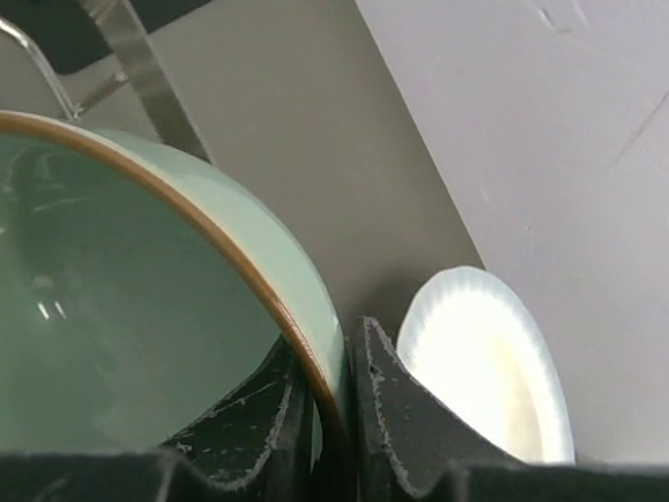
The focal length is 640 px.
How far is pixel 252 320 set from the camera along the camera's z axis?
155 millimetres

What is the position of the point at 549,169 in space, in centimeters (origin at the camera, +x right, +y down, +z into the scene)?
(17.3, -6.5, 50.5)

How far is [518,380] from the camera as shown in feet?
1.48

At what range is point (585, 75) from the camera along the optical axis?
1.525 feet

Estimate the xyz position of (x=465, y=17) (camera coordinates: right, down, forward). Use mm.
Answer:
(102, -182, 490)

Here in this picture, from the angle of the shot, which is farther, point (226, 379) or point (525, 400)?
point (525, 400)

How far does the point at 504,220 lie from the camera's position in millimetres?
541

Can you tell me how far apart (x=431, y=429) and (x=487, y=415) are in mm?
376

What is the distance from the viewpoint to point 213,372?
0.538 ft

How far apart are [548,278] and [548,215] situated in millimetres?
58

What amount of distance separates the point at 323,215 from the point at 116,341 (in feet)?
0.76

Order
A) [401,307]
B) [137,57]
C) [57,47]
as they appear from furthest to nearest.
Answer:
[401,307] > [57,47] > [137,57]

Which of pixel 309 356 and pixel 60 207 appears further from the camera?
pixel 60 207

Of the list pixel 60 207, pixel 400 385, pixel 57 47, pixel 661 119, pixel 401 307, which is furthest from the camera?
pixel 661 119

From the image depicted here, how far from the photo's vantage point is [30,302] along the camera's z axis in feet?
0.51

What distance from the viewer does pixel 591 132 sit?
0.48 metres

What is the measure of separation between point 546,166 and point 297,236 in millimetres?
245

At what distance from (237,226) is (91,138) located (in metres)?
0.03

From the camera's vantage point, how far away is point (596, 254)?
0.51 meters

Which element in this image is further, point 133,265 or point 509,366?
point 509,366

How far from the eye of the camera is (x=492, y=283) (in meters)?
0.43

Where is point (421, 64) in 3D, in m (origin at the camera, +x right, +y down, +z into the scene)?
(0.072, -0.154, 0.521)

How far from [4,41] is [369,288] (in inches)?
9.26
